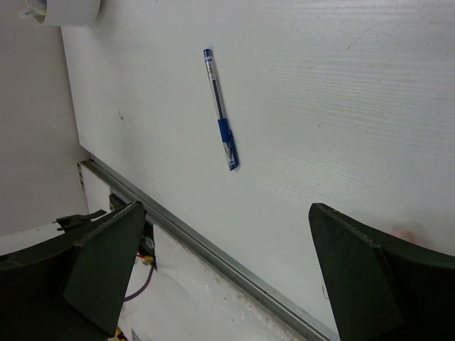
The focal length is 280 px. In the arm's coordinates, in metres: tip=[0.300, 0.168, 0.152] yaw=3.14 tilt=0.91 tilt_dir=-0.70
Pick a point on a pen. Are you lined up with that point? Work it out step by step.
Pen: at (226, 134)
Going straight down, the gripper lands at: (345, 154)
Error right in the image ≈ -0.142 m
Error up in the image ≈ 0.000 m
Image right, in the arm's axes = (cos(yaw), sin(yaw)) = (cos(3.14), sin(3.14)) = (-1.000, 0.002)
Image up, in the arm's axes = (-sin(yaw), cos(yaw)) = (-0.002, -1.000)
Move = error right * image right + error up * image up = -0.142 * (-1.000, 0.002) + 0.000 * (-0.002, -1.000) = (0.142, 0.000) m
Goal = tip + move = (0.300, 0.168) + (0.142, 0.000) = (0.442, 0.168) m
Length of the move = sqrt(0.142^2 + 0.000^2) = 0.142 m
Lined up (within 0.02 m)? 0.142 >= 0.02, so no
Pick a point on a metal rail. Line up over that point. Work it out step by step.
Metal rail: at (281, 307)
Going straight down, the gripper lands at: (345, 154)
Error right in the image ≈ -0.064 m
Error up in the image ≈ -0.228 m
Image right, in the arm's axes = (cos(yaw), sin(yaw)) = (cos(3.14), sin(3.14)) = (-1.000, 0.002)
Image up, in the arm's axes = (-sin(yaw), cos(yaw)) = (-0.002, -1.000)
Move = error right * image right + error up * image up = -0.064 * (-1.000, 0.002) + (-0.228) * (-0.002, -1.000) = (0.064, 0.228) m
Goal = tip + move = (0.300, 0.168) + (0.064, 0.228) = (0.364, 0.396) m
Length of the move = sqrt(0.064^2 + 0.228^2) = 0.237 m
Lined up to begin with (within 0.02 m)? 0.237 >= 0.02, so no
